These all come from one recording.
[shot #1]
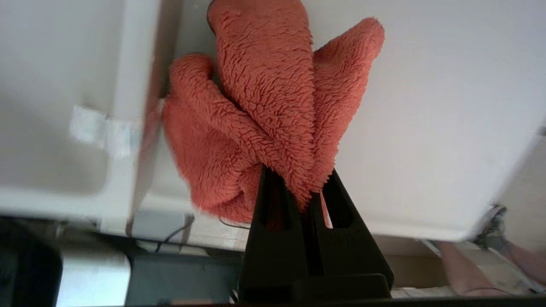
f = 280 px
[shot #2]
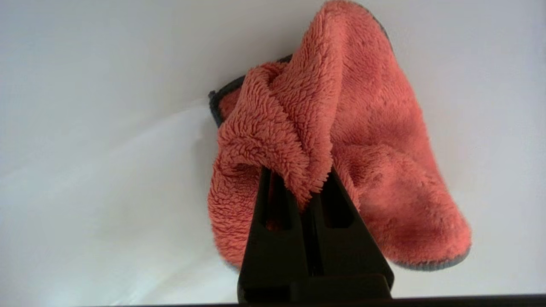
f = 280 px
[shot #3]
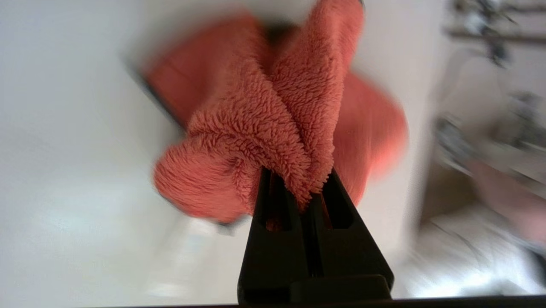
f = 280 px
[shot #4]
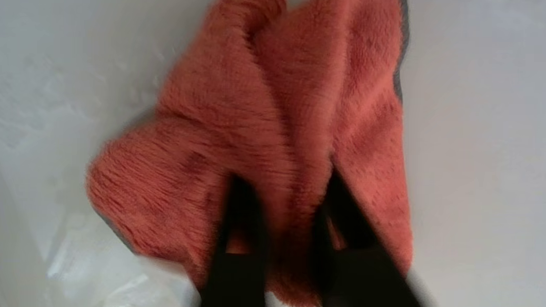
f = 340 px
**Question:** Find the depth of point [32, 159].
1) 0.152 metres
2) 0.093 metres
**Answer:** 1

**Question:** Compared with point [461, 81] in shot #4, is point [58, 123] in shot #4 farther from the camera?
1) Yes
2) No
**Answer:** 2

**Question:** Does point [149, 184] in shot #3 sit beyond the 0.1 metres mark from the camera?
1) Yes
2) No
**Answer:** 1

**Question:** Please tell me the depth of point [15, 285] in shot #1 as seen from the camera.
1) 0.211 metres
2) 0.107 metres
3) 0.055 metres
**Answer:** 1

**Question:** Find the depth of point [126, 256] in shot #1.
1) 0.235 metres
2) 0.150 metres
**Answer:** 1

